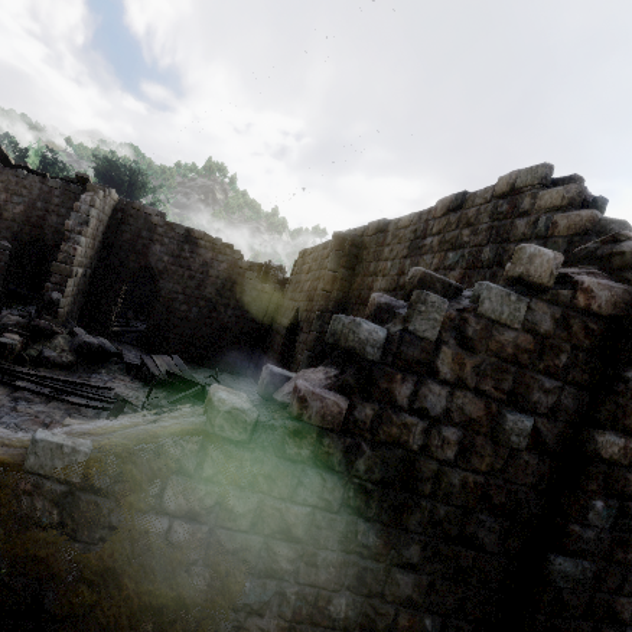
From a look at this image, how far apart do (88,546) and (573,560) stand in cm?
509

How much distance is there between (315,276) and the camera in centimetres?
1830

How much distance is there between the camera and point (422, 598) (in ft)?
16.9

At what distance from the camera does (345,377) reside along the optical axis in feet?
15.8

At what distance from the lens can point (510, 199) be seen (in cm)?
845

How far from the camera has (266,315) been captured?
24044mm

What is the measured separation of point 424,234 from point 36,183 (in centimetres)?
1913

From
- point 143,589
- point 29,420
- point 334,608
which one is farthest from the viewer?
point 29,420

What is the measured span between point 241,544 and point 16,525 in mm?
2150

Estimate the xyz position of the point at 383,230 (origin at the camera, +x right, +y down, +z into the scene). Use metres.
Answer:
(1.76, -2.33, 13.18)

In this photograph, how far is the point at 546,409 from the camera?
5419 mm

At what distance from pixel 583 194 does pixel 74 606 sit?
824cm

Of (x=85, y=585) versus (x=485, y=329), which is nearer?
(x=85, y=585)

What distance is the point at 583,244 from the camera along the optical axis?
268 inches

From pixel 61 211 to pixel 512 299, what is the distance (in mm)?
22063

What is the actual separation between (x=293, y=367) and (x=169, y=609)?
13.4 metres

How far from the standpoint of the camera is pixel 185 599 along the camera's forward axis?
14.3 feet

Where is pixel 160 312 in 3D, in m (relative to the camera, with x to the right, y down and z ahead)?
(-8.00, -0.14, 22.84)

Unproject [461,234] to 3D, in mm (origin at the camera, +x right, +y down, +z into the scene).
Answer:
(2767, -1563, 9530)

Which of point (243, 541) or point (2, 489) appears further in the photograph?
point (243, 541)

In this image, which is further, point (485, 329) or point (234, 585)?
point (485, 329)

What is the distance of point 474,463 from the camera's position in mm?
5230

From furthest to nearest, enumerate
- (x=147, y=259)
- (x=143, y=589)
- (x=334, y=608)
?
(x=147, y=259) > (x=334, y=608) > (x=143, y=589)
